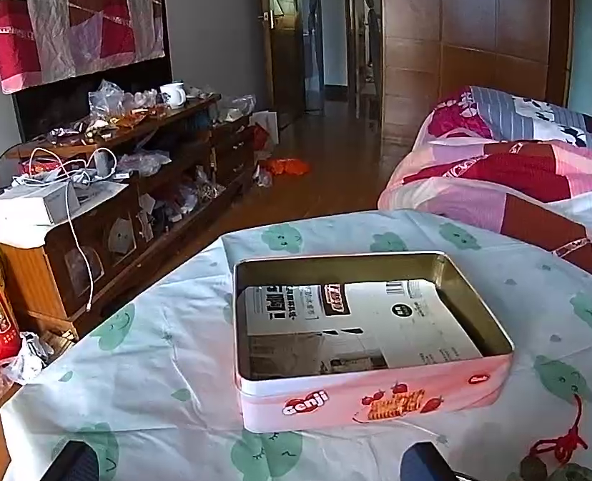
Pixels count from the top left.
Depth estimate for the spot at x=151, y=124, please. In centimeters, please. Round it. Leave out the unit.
140

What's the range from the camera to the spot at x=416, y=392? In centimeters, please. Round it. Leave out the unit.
27

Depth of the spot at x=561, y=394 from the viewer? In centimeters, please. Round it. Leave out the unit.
29

